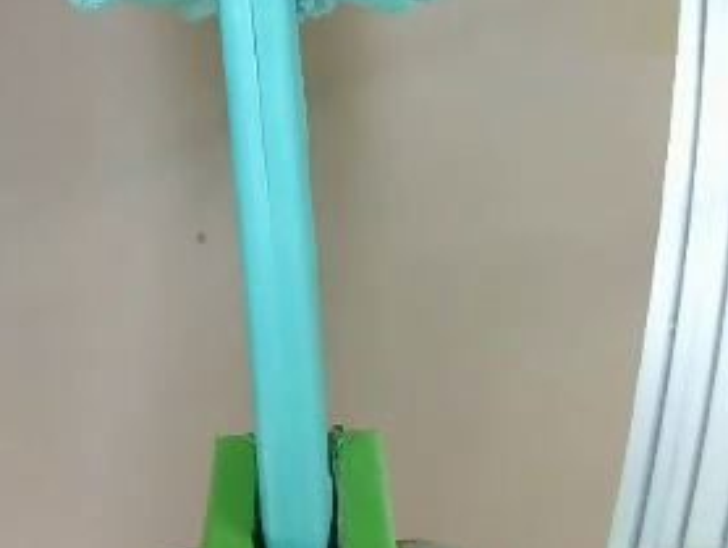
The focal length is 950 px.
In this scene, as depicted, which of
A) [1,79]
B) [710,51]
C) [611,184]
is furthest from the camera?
[710,51]

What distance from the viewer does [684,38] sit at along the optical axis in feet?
1.73

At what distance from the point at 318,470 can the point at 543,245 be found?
26.6cm

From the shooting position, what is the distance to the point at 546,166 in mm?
372

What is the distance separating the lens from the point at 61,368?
13.98 inches

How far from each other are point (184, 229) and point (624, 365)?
0.18 m

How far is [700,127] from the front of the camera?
530 millimetres

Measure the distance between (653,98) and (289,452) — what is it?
0.990 feet

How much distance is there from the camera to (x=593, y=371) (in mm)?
377

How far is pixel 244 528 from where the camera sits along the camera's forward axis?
0.12 m

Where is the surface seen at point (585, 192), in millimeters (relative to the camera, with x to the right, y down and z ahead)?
(89, -32, 374)

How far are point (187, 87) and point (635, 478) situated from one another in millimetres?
342

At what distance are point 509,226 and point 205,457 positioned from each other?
5.86 inches

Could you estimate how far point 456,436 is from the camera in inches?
14.68

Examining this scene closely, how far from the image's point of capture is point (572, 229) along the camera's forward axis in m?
0.37

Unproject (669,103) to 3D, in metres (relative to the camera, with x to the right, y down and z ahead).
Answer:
(0.127, -0.068, 0.376)

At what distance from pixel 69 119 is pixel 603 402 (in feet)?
0.79

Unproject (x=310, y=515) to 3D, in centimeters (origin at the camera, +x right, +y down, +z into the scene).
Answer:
(-0.6, 3.1, 12.0)

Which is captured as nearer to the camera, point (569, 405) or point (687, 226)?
point (569, 405)

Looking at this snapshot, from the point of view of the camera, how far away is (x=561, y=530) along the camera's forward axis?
380 millimetres

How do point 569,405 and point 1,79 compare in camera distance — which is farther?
point 569,405

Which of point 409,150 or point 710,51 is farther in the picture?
point 710,51

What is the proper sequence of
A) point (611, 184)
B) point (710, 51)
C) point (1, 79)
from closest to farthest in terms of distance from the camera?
point (1, 79) < point (611, 184) < point (710, 51)
